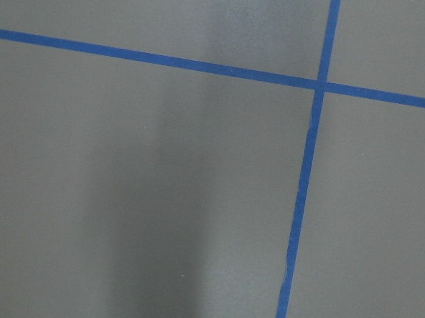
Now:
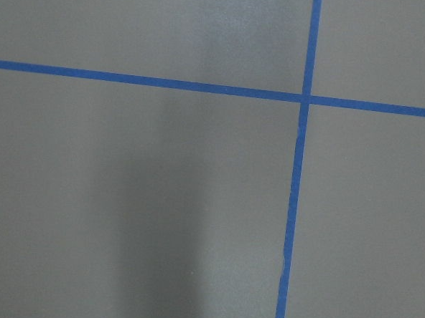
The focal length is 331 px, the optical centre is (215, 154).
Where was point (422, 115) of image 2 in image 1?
out of view
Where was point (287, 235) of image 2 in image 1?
[292, 238]
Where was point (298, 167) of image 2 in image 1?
[308, 162]
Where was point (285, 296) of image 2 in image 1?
[286, 307]
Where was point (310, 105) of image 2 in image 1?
[325, 93]
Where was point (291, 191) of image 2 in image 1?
[299, 189]
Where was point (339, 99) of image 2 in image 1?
[358, 88]
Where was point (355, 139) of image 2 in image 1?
[373, 134]
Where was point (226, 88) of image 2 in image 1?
[231, 69]
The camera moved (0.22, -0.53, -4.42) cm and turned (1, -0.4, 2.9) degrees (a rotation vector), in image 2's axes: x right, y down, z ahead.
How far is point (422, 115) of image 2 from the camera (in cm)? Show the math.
Match in image 1: out of view, so can't triangulate
Depth ≈ 37.8 cm
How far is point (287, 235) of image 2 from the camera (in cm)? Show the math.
Match in image 1: (292, 238)
Lens distortion: small
Without the rotation = (292, 238) rotated by (-1, 0.4, -2.9) degrees = (299, 240)
Parallax in x = 299 - 287 = 12 px
Pixels from centre = 299 - 215 = 84 px
Depth = (focal length * move right - pixels from centre * move ahead) / parallax = (331 * 0.22 - 84 * (-4.42)) / 12 = (72.82 - (-371.28)) / 12 = 444.1 / 12 = 37.0 cm
